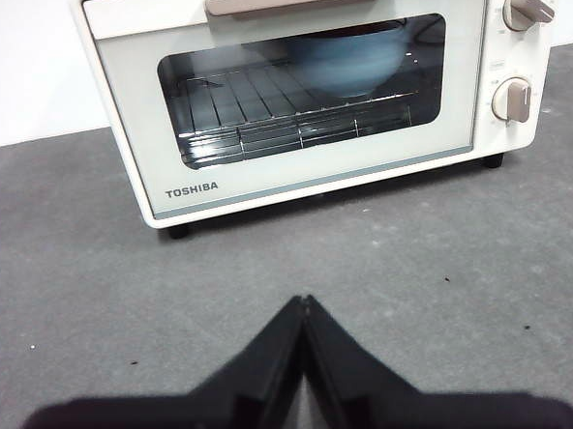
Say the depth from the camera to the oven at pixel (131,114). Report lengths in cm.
32.9

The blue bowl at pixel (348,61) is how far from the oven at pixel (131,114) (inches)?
6.7

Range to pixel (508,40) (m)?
0.355

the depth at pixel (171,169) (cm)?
35.6

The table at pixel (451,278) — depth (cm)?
31.3

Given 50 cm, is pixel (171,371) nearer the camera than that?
yes

